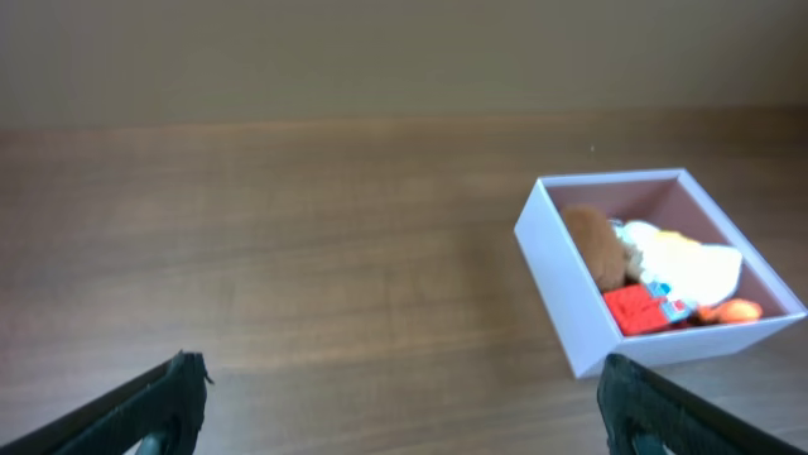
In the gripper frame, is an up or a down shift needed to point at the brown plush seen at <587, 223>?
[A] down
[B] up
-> [A]
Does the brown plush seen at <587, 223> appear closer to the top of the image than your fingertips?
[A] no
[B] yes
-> [B]
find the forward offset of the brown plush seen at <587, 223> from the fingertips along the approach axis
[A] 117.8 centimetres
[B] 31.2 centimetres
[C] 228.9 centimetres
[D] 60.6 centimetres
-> [B]
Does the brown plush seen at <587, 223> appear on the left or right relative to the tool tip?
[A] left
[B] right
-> [B]
